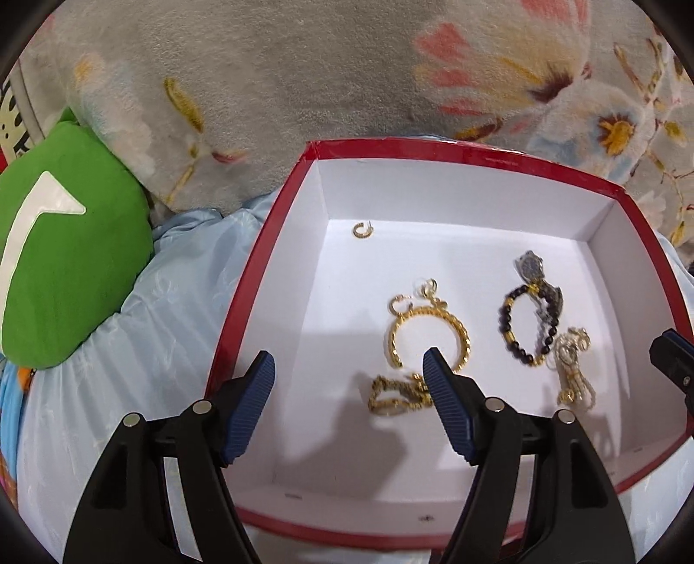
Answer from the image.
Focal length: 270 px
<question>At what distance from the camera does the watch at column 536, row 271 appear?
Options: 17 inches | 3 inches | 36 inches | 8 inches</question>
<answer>8 inches</answer>
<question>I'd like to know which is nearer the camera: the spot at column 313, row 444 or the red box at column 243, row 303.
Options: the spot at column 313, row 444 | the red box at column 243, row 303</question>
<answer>the red box at column 243, row 303</answer>
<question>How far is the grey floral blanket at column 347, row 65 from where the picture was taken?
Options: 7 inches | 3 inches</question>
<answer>7 inches</answer>
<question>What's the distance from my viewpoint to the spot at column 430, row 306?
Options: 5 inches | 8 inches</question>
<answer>8 inches</answer>
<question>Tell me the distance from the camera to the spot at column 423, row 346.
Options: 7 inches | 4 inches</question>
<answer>7 inches</answer>
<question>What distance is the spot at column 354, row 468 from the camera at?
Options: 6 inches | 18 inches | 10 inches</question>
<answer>6 inches</answer>
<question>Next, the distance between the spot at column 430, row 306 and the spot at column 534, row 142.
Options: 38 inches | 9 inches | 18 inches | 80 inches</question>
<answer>9 inches</answer>
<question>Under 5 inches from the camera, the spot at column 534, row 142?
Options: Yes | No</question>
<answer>No</answer>
